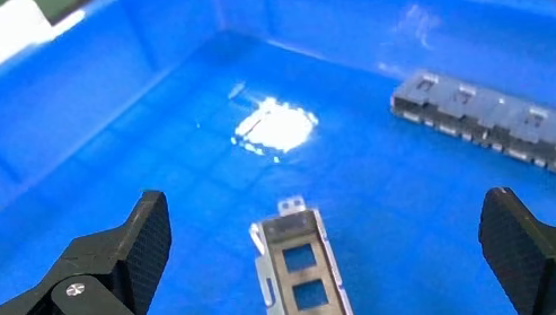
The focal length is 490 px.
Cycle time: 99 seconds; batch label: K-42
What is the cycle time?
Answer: The cycle time is 99 seconds.
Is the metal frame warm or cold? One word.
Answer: Unknown
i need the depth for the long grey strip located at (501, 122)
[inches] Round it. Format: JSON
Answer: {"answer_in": 11}
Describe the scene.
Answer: Two dark gripper fingers reach into a shiny blue container. A small metal frame with square openings lies between them, and a long grey part with a row of metal contacts sits at the upper right. A bright light reflects off the blue floor.
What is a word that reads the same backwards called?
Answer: A palindrome
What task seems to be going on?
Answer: The gripper seems to be about to pick up a small metal part from a blue container.
